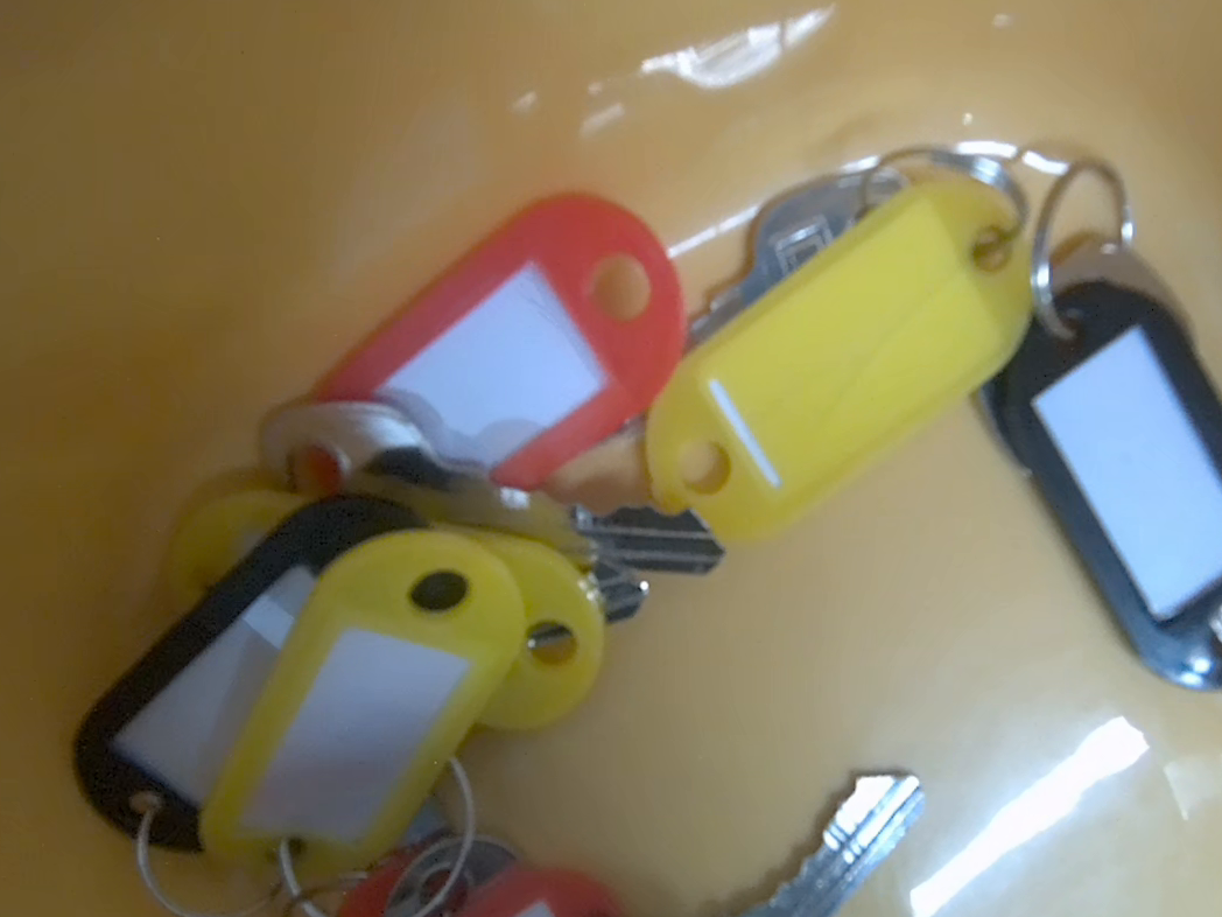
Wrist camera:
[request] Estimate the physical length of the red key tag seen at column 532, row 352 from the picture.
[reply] 32 millimetres
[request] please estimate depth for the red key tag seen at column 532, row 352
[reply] 83 millimetres
